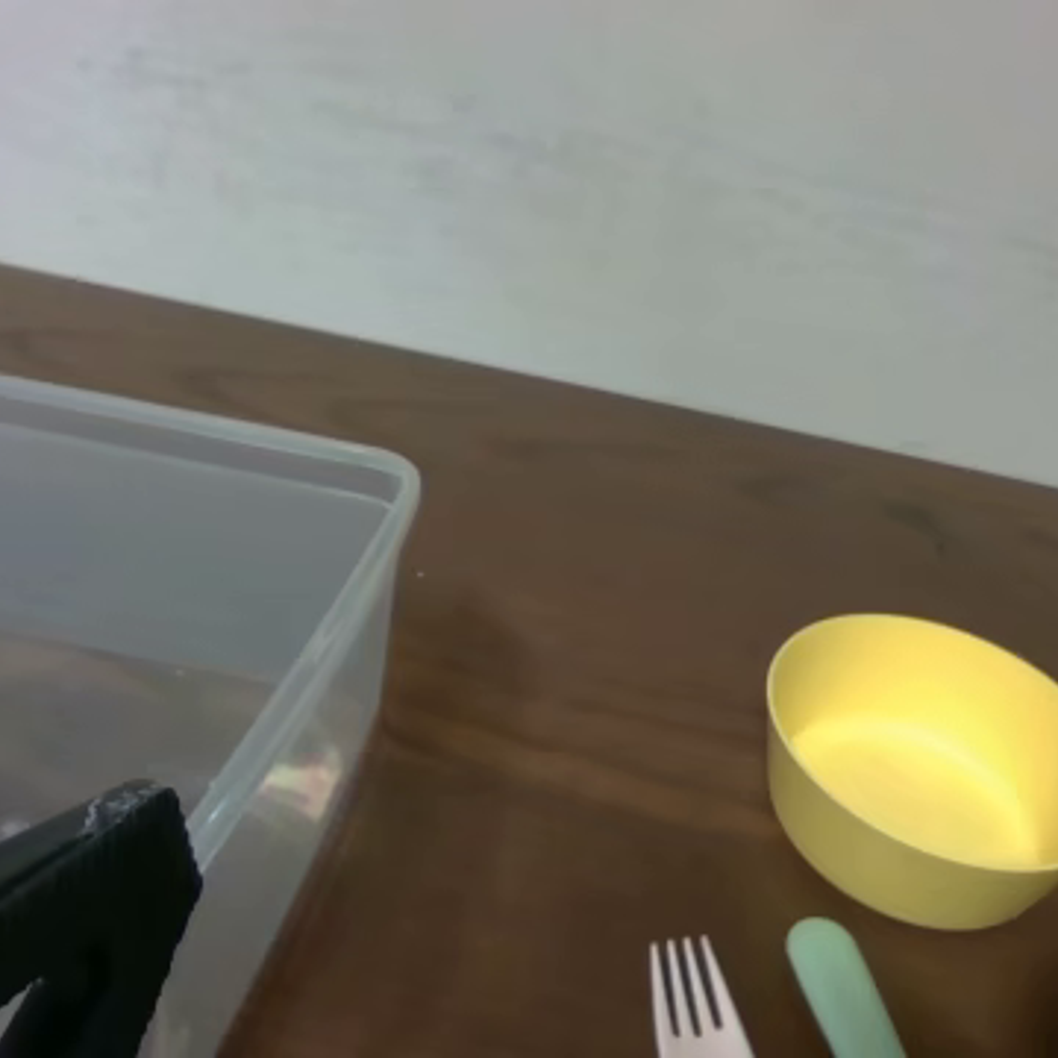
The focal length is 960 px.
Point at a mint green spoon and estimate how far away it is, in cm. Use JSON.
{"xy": [821, 944], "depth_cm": 28.3}
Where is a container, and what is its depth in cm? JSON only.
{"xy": [950, 794], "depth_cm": 35.5}
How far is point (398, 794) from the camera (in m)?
0.317
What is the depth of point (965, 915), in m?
0.296
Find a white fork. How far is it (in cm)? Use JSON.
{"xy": [683, 1012], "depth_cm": 26.2}
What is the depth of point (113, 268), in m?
0.625
